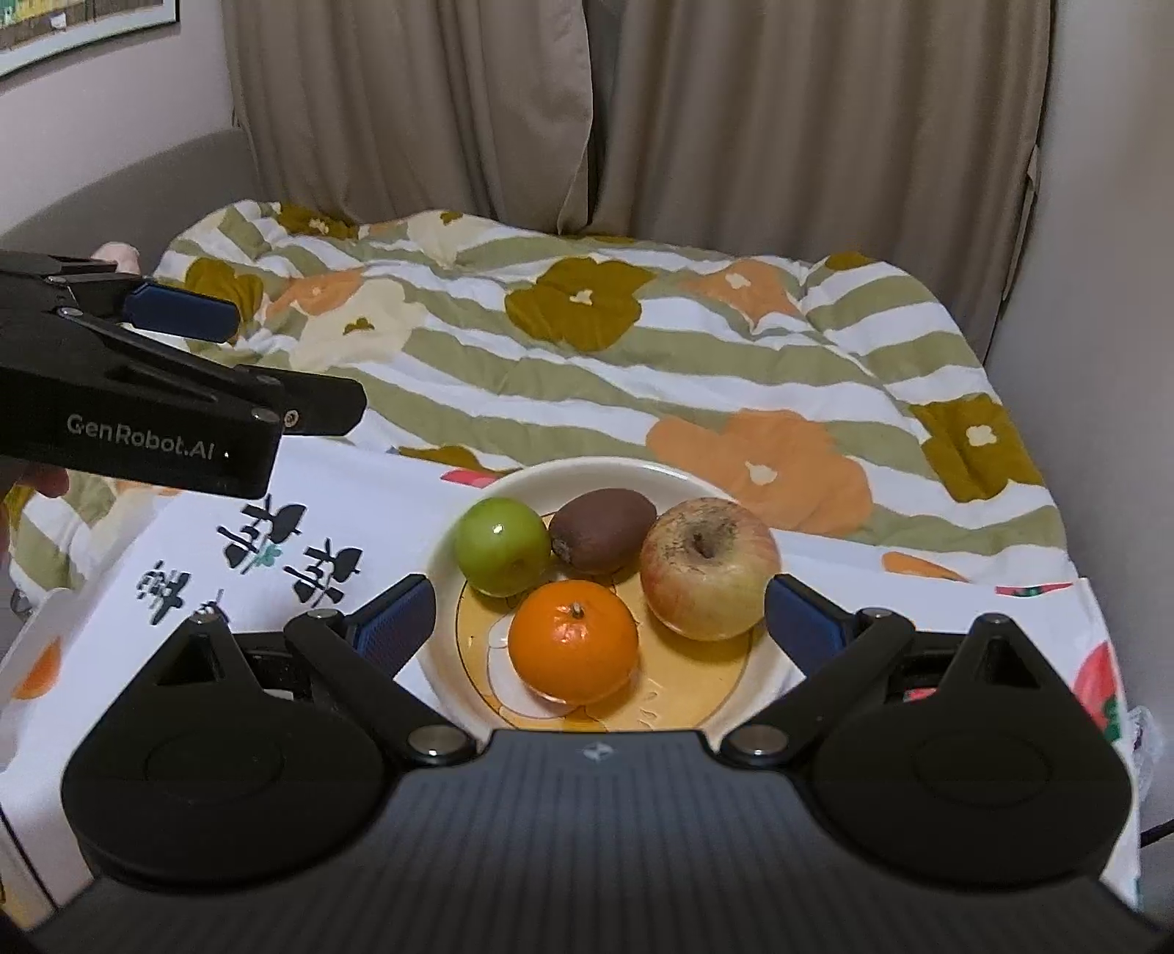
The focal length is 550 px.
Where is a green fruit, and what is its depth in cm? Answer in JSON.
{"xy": [501, 545], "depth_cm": 27.2}
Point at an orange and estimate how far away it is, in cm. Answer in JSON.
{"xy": [574, 641], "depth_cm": 23.0}
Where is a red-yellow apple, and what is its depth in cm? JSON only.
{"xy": [709, 567], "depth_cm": 24.5}
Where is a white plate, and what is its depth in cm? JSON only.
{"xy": [481, 661], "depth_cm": 26.6}
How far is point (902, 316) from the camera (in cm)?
84.7
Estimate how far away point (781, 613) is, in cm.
11.9
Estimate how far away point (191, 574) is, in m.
0.296
